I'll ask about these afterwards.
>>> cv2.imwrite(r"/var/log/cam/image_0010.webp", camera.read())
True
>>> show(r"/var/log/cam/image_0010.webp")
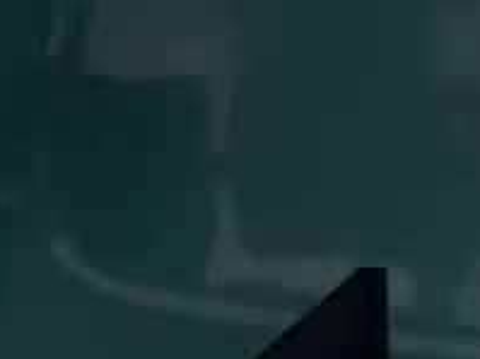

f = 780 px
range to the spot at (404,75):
0.13 m.
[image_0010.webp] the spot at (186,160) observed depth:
0.14 m.
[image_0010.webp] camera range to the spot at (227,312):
0.15 m.
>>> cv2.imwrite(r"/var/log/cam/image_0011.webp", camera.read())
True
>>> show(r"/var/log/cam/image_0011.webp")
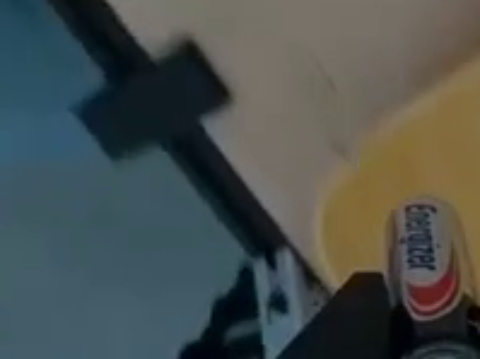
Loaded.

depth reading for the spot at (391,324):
0.09 m.
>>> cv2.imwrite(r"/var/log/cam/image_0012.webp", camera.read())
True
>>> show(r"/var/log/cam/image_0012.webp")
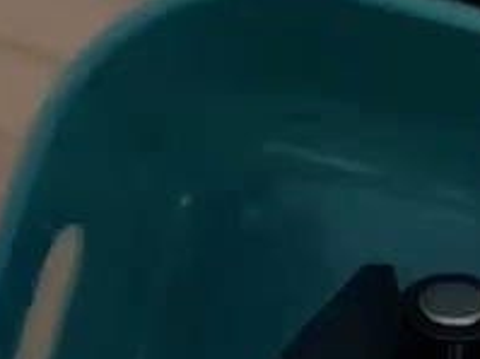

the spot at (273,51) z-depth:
0.11 m.
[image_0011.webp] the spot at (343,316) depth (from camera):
0.09 m.
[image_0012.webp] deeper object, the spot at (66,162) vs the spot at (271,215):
The spot at (271,215).
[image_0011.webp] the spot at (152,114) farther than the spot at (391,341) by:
0.19 m.
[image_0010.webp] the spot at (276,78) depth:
0.14 m.
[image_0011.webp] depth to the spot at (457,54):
0.22 m.
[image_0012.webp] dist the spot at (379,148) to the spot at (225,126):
0.03 m.
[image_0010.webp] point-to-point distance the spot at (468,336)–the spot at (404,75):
0.05 m.
